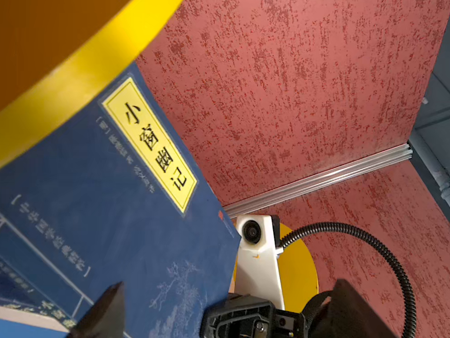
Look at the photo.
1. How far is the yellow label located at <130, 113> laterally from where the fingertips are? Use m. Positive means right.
-0.052
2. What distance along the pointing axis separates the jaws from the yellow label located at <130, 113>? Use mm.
91
